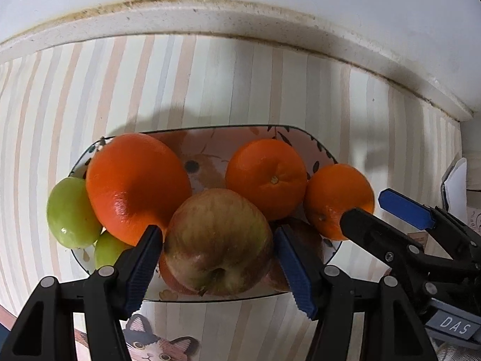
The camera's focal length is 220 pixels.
If the robot pushed the green fruit located at <74, 223> sideways toward the brown apple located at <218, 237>, would it push to the right or left, as seen by the camera?
right
In Hebrew reading order, which of the brown apple or the green fruit located at <74, 223> would be read first?
the brown apple
